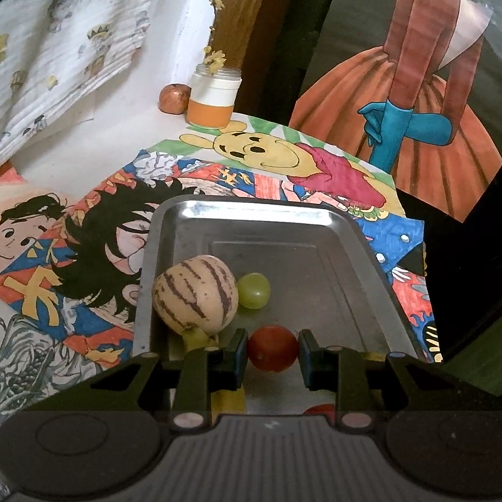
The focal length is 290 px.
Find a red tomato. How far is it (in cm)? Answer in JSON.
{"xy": [272, 348], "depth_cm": 13.6}
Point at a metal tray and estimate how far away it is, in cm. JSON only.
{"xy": [255, 207], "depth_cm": 28.2}
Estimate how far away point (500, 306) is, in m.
0.612
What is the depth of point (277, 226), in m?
0.284
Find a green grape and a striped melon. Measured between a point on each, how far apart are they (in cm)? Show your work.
Green grape: pixel (255, 290), depth: about 20.0 cm
Striped melon: pixel (195, 295), depth: about 15.3 cm
Offset across the image: about 3.0 cm
Depth offset = 20.0 - 15.3 = 4.7 cm
Straight-line distance = sqrt(offset across the image^2 + depth offset^2) = sqrt(3.0^2 + 4.7^2) = 5.6 cm
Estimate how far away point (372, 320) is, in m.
0.227
